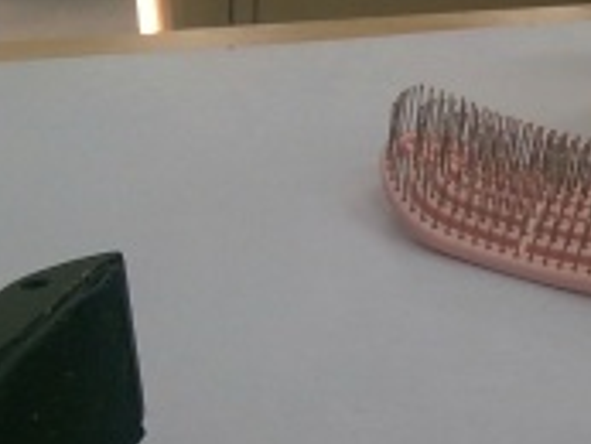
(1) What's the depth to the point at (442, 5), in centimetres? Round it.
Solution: 172 cm from the camera.
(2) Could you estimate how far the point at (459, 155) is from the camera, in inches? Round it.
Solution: Maybe 11 in.
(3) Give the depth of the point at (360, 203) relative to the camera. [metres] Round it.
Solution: I'd say 0.29 m.
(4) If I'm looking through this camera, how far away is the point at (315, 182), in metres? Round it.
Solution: It's 0.30 m away.
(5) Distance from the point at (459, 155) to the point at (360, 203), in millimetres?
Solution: I get 42 mm.
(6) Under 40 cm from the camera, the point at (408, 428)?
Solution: Yep
